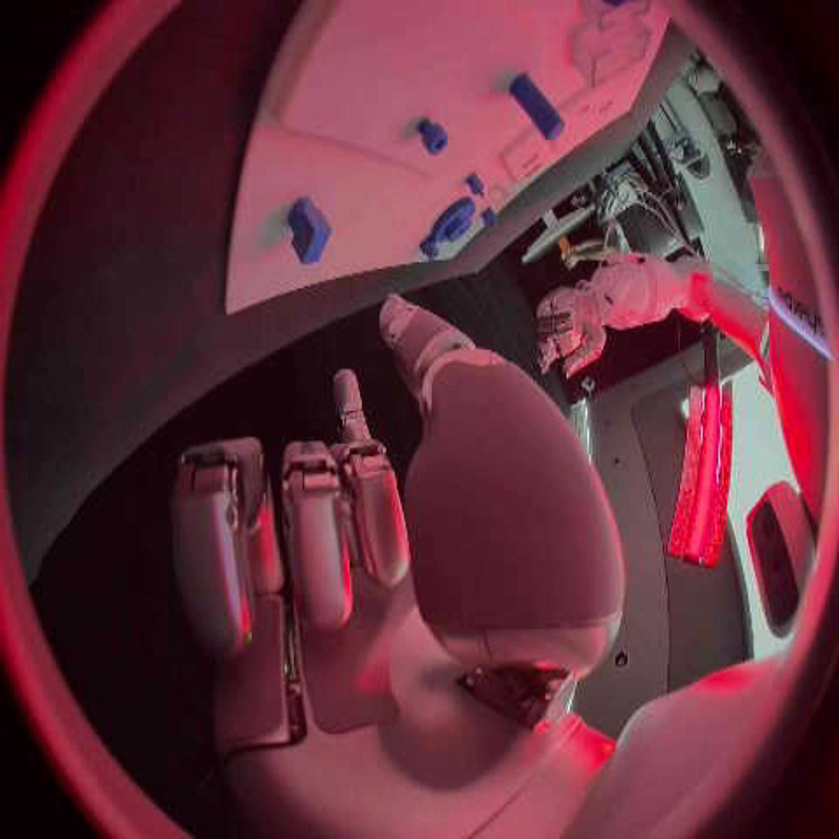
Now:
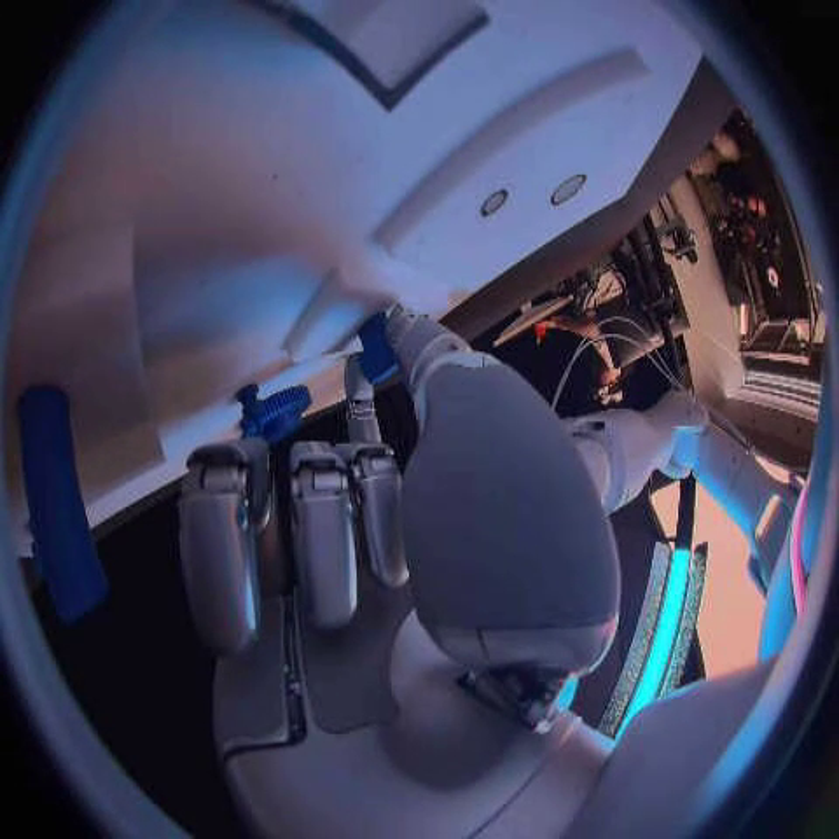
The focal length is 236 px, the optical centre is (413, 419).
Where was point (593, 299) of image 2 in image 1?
[613, 208]
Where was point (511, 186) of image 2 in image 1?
[590, 105]
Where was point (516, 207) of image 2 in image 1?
[589, 113]
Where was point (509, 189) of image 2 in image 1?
[590, 106]
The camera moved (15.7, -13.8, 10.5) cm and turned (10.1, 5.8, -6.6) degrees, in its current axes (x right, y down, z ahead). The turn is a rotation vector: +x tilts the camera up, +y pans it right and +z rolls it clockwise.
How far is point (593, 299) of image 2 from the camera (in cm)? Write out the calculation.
Match in image 1: (613, 208)
Lens distortion: too large to triangulate
Depth by eye ≈ 106.5 cm
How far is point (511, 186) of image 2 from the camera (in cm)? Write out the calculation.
Match in image 1: (590, 105)
Lens distortion: too large to triangulate
Depth by eye ≈ 7.1 cm
